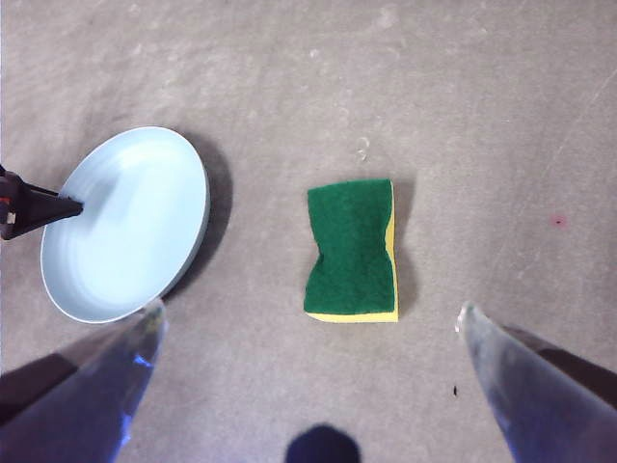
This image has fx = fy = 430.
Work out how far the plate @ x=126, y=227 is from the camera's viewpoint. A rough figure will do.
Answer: I'd estimate 0.44m.
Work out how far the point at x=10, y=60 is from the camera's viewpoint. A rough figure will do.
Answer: I'd estimate 0.67m.
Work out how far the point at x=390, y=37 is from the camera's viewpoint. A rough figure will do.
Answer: I'd estimate 0.40m.
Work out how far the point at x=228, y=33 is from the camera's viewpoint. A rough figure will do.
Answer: I'd estimate 0.49m.
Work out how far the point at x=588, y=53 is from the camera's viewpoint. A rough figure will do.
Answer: I'd estimate 0.32m.
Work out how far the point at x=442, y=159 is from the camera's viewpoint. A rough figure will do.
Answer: I'd estimate 0.34m.
